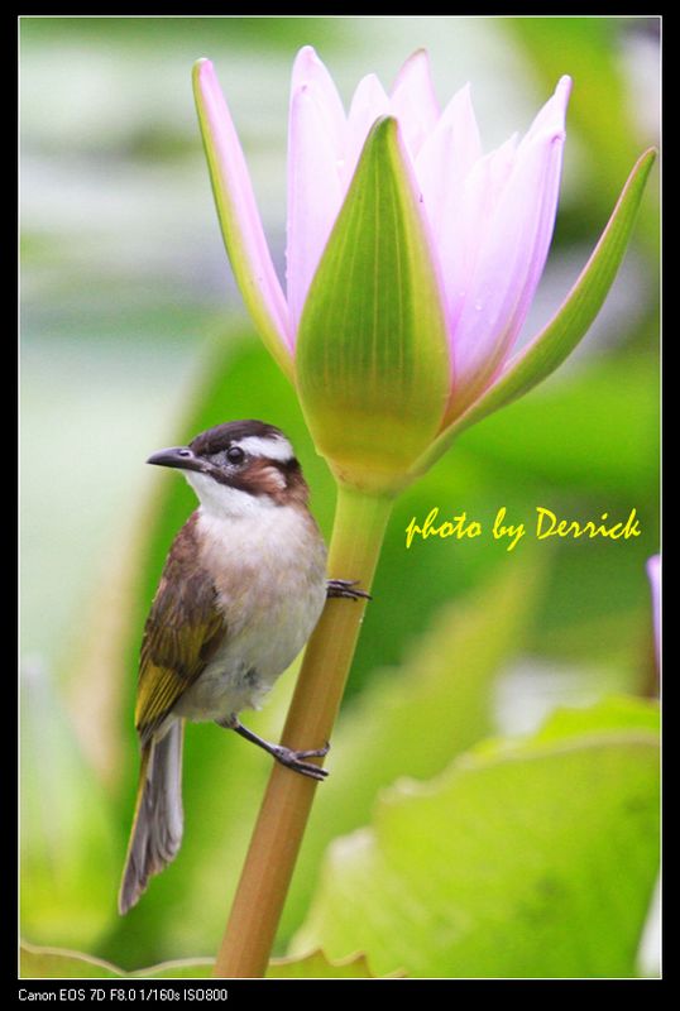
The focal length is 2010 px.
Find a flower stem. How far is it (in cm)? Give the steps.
Location: (305, 736)
Edges: (240, 974), (369, 497)
Apparent span = sqrt((369 - 240)^2 + (974 - 497)^2) = 494 px
Actual span ≈ 15.9 cm
Distance from the camera = focal length * actual span / apparent span = 2010 * 15.9 / 494 = 64.7 cm
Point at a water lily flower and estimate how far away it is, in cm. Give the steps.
Location: (403, 259)
Edges: (309, 47), (456, 430)
Apparent span = sqrt((456 - 309)^2 + (430 - 47)^2) = 410 px
Actual span ≈ 12.5 cm
Distance from the camera = focal length * actual span / apparent span = 2010 * 12.5 / 410 = 61.3 cm
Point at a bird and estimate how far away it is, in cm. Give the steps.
Location: (225, 621)
Edges: (123, 913), (274, 427)
Apparent span = sqrt((274 - 123)^2 + (913 - 427)^2) = 509 px
Actual span ≈ 17.7 cm
Distance from the camera = focal length * actual span / apparent span = 2010 * 17.7 / 509 = 69.9 cm
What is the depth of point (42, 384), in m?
0.77
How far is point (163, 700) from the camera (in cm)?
70.0
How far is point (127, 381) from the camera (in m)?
0.81
